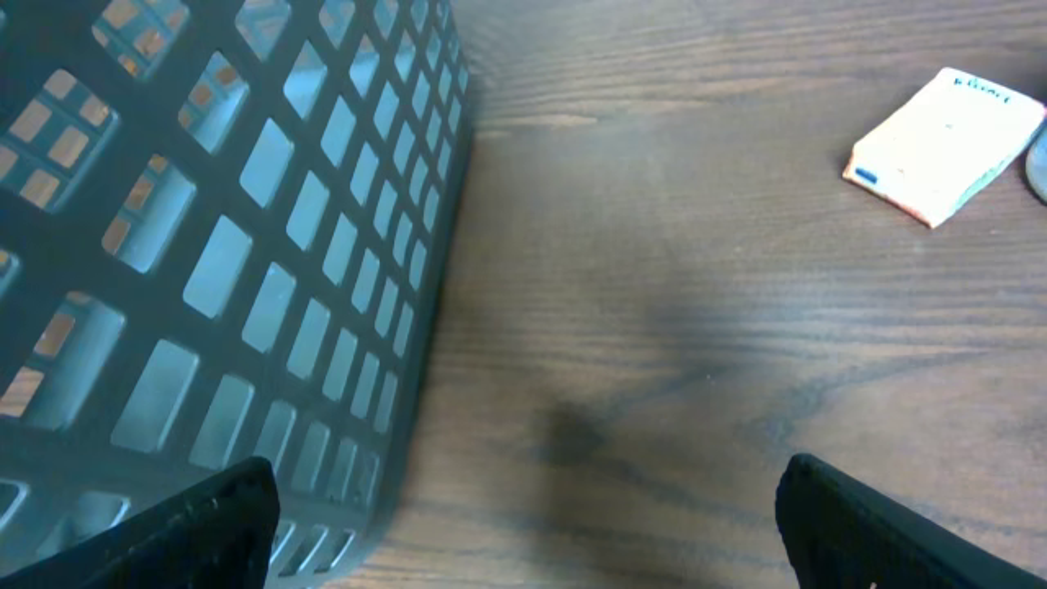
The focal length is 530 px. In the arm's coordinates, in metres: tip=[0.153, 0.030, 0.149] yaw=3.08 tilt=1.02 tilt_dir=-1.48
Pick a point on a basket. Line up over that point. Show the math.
Basket: pixel (234, 131)
Spot straight below the gripper: (612, 560)
Offset right in the image ~ -0.071 m
Offset up in the image ~ 0.087 m
Image right, in the arm's axes = (cos(yaw), sin(yaw)) = (cos(3.08), sin(3.08)) = (-0.998, 0.062)
Image up, in the arm's axes = (-sin(yaw), cos(yaw)) = (-0.062, -0.998)
Move = offset right * image right + offset up * image up = -0.071 * (-0.998, 0.062) + 0.087 * (-0.062, -0.998) = (0.065, -0.091) m
New position = tip + move = (0.153, 0.030) + (0.065, -0.091) = (0.218, -0.061) m
Distance to move = sqrt(0.065**2 + (-0.091)**2) = 0.112 m
Lined up before the move (within 0.02 m)? 0.112 >= 0.02, so no
